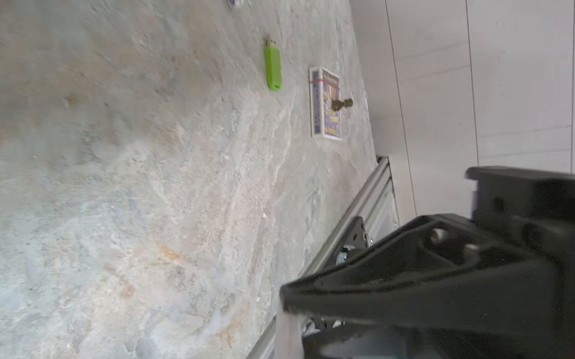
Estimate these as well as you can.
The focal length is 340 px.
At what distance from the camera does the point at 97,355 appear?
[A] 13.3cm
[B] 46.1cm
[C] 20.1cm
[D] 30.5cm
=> [C]
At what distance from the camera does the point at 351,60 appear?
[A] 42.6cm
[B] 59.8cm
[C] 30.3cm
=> [B]
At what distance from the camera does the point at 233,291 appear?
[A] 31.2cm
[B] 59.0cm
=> [A]
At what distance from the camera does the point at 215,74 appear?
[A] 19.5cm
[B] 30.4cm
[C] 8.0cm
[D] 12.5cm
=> [B]
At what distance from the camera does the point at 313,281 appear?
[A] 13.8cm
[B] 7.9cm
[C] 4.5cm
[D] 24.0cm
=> [A]
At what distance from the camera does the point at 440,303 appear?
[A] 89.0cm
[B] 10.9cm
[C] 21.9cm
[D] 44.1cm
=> [B]
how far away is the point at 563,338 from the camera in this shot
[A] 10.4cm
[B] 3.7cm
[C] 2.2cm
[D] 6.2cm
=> [A]
